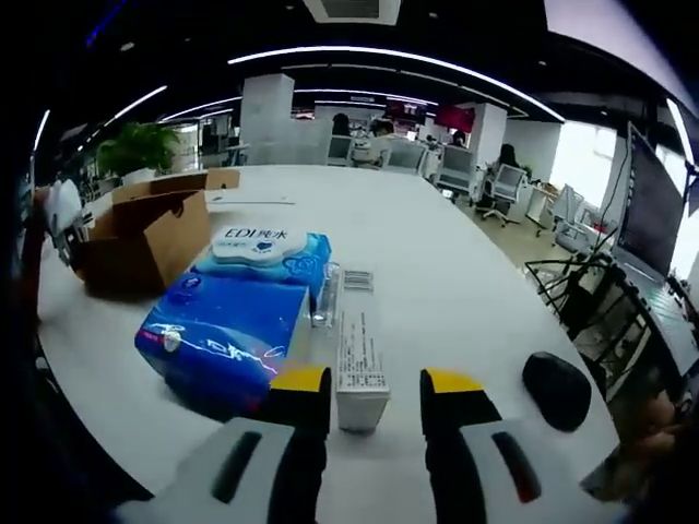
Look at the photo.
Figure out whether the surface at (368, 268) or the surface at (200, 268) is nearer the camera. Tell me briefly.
It's the surface at (200, 268).
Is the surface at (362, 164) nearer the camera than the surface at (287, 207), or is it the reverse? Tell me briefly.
The surface at (287, 207) is the nearer one.
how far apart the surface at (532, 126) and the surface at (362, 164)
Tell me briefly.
About 4402 millimeters.
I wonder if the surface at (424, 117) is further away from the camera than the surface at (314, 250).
Yes.
